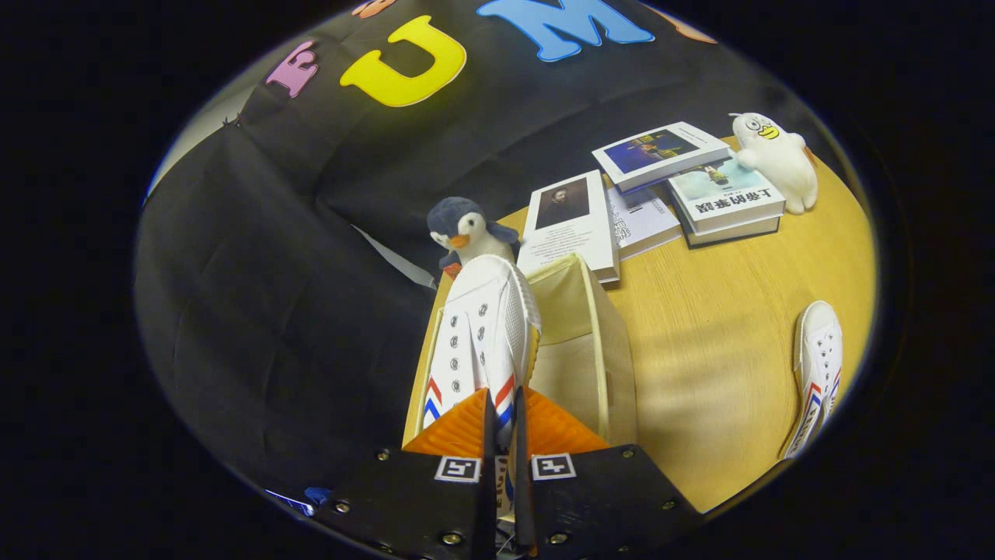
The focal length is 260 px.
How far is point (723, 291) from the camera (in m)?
0.248
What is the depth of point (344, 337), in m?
0.743
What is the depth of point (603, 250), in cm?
33.6
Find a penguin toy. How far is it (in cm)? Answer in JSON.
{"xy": [471, 236], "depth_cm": 42.7}
